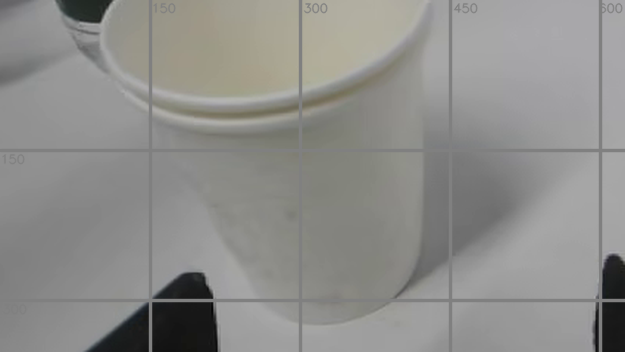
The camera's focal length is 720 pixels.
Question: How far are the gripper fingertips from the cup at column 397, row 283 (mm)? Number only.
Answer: 82

